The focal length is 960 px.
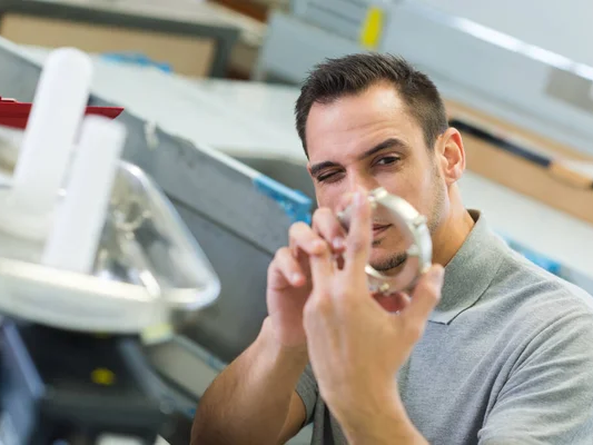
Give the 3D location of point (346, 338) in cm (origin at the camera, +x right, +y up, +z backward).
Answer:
(5, -10, -86)

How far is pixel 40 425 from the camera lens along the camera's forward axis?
72cm

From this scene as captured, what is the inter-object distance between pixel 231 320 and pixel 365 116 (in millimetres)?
667

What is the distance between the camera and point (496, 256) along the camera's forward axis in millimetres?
1302

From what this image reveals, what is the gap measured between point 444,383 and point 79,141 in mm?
649

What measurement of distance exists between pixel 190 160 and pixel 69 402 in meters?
1.18

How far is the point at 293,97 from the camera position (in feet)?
9.70

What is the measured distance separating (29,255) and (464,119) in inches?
82.7

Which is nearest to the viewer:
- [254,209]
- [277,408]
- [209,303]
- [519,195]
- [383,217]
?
[209,303]

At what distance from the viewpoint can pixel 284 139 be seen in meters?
2.35

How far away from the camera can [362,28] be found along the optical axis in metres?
3.23

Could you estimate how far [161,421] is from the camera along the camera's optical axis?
745mm

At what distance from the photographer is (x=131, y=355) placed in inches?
30.8

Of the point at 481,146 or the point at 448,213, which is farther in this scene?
the point at 481,146

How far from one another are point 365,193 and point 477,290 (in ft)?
1.50

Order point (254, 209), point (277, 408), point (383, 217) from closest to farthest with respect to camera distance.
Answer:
1. point (383, 217)
2. point (277, 408)
3. point (254, 209)

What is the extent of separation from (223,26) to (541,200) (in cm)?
165

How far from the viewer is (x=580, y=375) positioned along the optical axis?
1.09 m

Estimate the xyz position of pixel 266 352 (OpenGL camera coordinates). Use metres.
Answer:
(-0.04, -0.16, -1.22)

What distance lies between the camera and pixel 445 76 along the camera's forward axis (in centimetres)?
297

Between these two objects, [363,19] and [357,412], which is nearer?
[357,412]

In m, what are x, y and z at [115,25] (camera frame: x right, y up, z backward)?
(-0.64, 0.70, -3.40)
